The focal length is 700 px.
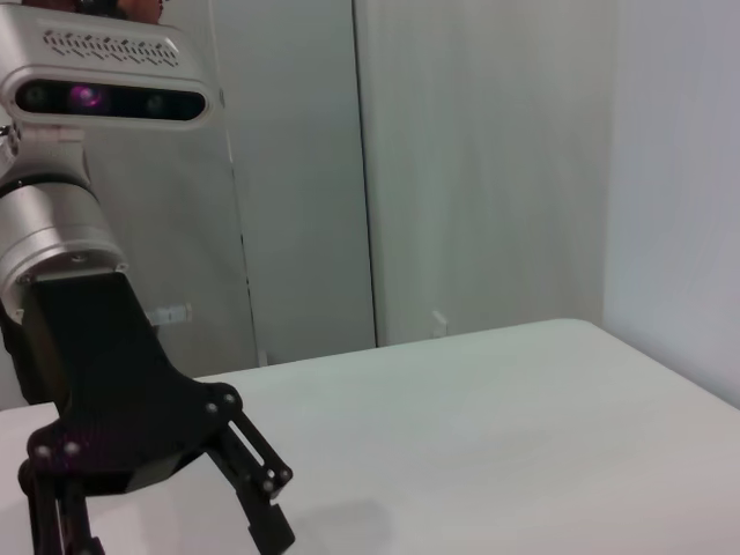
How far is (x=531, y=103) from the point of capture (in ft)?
3.865

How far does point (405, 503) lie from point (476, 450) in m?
0.085

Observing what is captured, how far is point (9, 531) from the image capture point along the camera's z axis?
0.464m

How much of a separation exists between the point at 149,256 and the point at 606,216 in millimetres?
1639

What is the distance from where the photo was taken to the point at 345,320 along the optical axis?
2.333m

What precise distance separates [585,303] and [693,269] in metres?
0.484

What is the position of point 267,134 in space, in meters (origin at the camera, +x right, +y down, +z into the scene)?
(-0.325, -0.428, 2.071)

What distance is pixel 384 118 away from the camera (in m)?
1.918

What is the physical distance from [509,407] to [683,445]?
0.447 feet

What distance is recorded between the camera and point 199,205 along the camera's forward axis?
2.083 metres

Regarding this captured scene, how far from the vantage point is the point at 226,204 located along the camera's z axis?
82.75 inches

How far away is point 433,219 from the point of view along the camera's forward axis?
169.1 cm

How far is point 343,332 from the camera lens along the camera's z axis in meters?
2.345

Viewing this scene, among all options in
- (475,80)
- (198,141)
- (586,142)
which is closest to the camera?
(586,142)

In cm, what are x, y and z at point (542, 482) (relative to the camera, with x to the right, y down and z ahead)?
(11.6, 14.3, 49.6)

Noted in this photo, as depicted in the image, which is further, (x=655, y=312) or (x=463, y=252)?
(x=463, y=252)

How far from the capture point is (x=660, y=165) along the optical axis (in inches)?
25.34

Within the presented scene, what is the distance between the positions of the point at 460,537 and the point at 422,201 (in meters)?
1.348

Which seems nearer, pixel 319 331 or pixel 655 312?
pixel 655 312

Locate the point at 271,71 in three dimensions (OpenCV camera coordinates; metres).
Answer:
(-0.306, -0.599, 2.019)

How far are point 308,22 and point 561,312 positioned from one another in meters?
1.241

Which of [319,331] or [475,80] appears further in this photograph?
[319,331]

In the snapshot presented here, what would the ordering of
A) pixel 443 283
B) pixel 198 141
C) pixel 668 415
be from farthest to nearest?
pixel 198 141
pixel 443 283
pixel 668 415
